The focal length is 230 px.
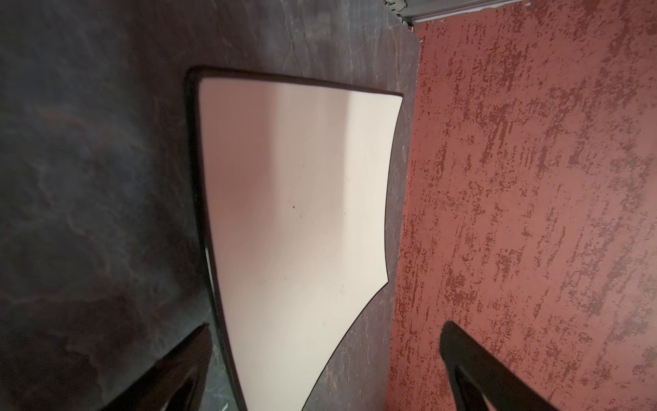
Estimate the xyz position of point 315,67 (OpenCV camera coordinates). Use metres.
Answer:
(-0.007, -0.083, 0.151)

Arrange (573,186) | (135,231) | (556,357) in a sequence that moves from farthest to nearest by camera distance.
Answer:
(556,357)
(573,186)
(135,231)

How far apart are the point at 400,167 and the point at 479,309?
296 mm

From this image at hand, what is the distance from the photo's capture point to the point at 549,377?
1.285 ft

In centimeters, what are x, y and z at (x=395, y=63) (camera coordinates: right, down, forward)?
(8.0, -15.3, 26.8)

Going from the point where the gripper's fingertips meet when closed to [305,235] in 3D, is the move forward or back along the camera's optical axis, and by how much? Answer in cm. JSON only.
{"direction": "forward", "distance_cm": 6.2}

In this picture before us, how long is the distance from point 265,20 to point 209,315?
0.14 meters

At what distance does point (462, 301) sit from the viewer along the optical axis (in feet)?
1.44

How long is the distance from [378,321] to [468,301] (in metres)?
0.18

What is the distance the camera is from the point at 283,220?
137 millimetres

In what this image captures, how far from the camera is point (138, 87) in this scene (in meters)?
0.08

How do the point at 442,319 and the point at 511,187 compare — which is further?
the point at 442,319

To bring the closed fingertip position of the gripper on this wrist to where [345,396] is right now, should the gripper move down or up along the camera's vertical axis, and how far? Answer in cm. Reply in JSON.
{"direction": "down", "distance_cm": 20.4}

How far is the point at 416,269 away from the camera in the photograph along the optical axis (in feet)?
1.56

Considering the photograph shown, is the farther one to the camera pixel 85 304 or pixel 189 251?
pixel 189 251

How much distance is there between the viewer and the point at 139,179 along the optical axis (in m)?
0.08

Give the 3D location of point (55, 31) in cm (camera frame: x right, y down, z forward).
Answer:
(-7.2, -4.3, 6.1)

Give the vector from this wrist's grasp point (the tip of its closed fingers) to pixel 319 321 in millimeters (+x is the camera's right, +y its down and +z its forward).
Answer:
(-5, 40, 98)

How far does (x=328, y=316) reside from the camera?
20.7 centimetres

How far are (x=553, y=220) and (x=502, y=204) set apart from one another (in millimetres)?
62

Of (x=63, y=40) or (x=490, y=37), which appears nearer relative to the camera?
(x=63, y=40)

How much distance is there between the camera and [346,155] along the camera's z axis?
0.613 feet

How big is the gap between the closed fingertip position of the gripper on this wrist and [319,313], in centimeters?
10.1

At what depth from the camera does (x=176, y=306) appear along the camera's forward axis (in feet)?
0.33

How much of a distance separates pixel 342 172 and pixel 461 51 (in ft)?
0.98

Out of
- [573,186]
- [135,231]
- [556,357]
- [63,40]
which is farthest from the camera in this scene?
[556,357]

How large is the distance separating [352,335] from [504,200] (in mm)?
298
